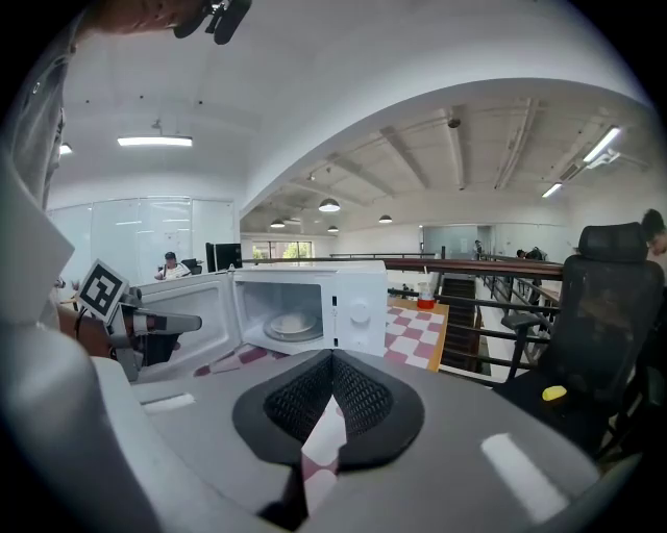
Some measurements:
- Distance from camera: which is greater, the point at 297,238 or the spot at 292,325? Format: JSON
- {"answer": "point at 297,238"}
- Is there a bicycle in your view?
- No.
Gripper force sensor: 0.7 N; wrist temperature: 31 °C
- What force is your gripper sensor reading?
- My gripper force sensor reads 0.7 N.
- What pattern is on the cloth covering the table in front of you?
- The table is covered with a pink and white checkered cloth.
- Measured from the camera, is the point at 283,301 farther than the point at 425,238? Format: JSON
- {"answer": false}
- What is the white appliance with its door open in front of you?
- A microwave oven.
